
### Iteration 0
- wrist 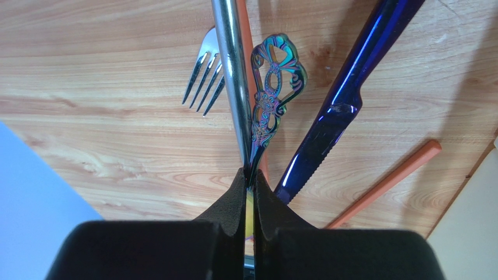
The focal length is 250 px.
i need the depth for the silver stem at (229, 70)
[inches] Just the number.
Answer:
4.4
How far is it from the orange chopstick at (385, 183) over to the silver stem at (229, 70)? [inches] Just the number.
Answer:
5.8
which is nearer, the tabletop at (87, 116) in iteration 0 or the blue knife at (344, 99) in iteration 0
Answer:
blue knife
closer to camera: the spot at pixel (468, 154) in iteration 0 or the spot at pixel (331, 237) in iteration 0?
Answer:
spot at pixel (331, 237) in iteration 0

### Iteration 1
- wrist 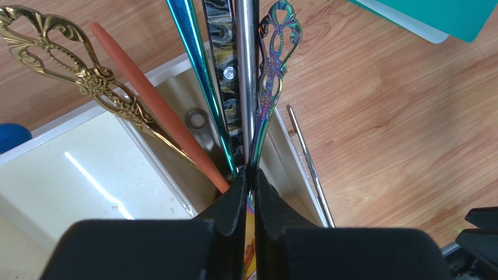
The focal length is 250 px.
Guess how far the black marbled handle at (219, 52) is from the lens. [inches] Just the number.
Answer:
4.1
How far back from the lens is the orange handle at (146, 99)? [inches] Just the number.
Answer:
4.5
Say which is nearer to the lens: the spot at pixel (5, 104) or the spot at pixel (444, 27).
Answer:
spot at pixel (5, 104)
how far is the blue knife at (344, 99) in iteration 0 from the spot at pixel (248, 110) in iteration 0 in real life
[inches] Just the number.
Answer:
2.3

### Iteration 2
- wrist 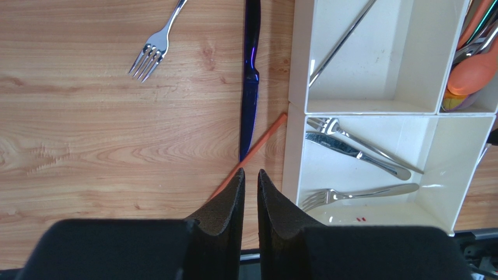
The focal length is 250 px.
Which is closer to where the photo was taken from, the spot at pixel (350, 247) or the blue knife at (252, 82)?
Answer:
spot at pixel (350, 247)

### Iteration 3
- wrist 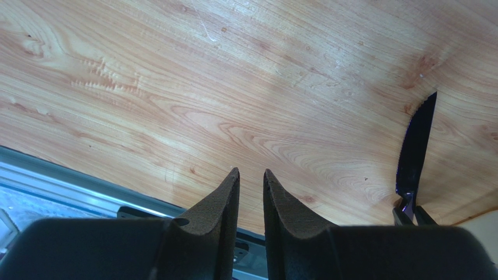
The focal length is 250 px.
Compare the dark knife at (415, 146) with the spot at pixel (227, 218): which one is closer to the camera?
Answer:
spot at pixel (227, 218)
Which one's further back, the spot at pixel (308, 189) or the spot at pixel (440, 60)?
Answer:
spot at pixel (308, 189)
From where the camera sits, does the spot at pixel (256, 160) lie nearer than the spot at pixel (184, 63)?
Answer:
No
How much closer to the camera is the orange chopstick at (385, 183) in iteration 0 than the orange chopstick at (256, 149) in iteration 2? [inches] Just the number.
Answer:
5.8
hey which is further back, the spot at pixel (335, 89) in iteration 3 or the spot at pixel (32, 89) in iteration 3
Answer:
spot at pixel (32, 89) in iteration 3
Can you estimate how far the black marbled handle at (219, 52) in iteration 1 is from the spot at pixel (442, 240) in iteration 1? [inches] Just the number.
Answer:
16.8
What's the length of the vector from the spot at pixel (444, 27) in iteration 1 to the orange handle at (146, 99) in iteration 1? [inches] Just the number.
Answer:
9.4
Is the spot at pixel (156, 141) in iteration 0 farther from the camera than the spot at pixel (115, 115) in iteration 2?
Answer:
No
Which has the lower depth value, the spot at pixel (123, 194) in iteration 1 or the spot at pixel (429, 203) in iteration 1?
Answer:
spot at pixel (123, 194) in iteration 1
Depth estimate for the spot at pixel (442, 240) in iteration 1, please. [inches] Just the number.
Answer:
14.3
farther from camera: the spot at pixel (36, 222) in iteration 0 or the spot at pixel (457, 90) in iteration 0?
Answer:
spot at pixel (36, 222) in iteration 0
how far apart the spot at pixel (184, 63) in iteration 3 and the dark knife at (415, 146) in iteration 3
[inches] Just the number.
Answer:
7.7
